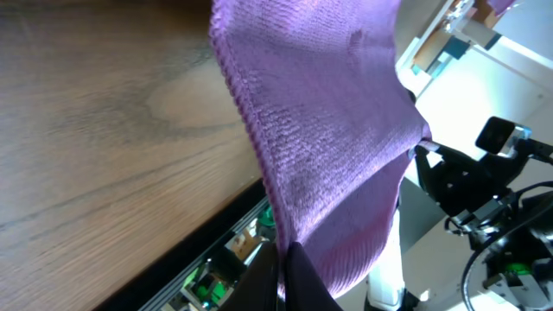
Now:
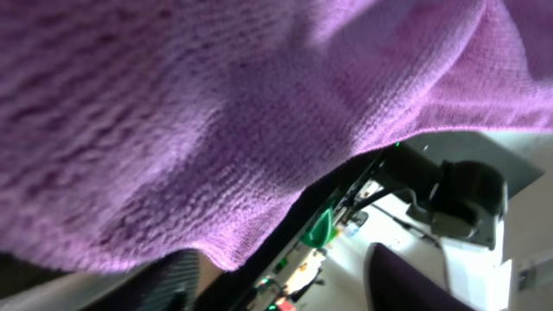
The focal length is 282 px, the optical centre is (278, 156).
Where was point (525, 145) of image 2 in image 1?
hidden
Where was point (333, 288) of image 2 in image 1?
out of view
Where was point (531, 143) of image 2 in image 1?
hidden
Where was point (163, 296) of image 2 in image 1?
on the gripper
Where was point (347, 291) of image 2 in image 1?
out of view
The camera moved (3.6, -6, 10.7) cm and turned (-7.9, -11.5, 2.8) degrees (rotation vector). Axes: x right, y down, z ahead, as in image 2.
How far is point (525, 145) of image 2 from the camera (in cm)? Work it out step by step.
Match in image 1: hidden, so can't triangulate
Depth by eye ≈ 261.3 cm
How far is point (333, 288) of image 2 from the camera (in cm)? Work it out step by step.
Match in image 1: out of view, so can't triangulate
Depth by eye ≈ 331.6 cm
